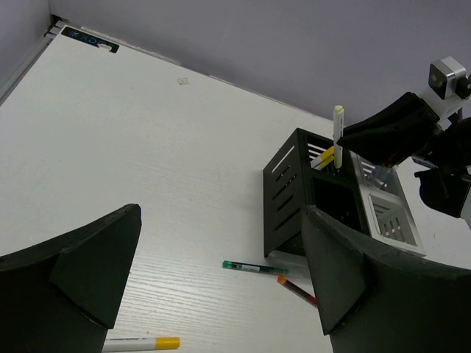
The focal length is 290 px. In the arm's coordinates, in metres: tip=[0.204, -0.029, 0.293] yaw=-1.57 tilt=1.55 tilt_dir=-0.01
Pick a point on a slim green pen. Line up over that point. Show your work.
Slim green pen: at (232, 265)
Going straight down, the gripper lands at: (133, 322)
Error right in the image ≈ 0.130 m
Error up in the image ≈ 0.092 m
Image right, in the arm's axes = (cos(yaw), sin(yaw)) = (cos(-1.57), sin(-1.57)) = (0.001, -1.000)
Image up, in the arm's axes = (-sin(yaw), cos(yaw)) = (1.000, 0.001)
Move = error right × image right + error up × image up = 0.130 × (0.001, -1.000) + 0.092 × (1.000, 0.001) = (0.092, -0.130) m
Goal = tip + move = (0.204, -0.029) + (0.092, -0.130) = (0.296, -0.159) m
Length of the move = √(0.092² + (-0.130)²) = 0.159 m
Lined up before moving (within 0.02 m)? 0.159 ≥ 0.02, so no
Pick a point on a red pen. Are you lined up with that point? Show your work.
Red pen: at (287, 283)
Going straight down, the gripper lands at: (133, 322)
Error right in the image ≈ 0.224 m
Error up in the image ≈ 0.076 m
Image right, in the arm's axes = (cos(yaw), sin(yaw)) = (cos(-1.57), sin(-1.57)) = (0.001, -1.000)
Image up, in the arm's axes = (-sin(yaw), cos(yaw)) = (1.000, 0.001)
Move = error right × image right + error up × image up = 0.224 × (0.001, -1.000) + 0.076 × (1.000, 0.001) = (0.076, -0.224) m
Goal = tip + move = (0.204, -0.029) + (0.076, -0.224) = (0.280, -0.253) m
Length of the move = √(0.076² + (-0.224)²) = 0.237 m
Lined up (within 0.02 m)? 0.237 ≥ 0.02, so no
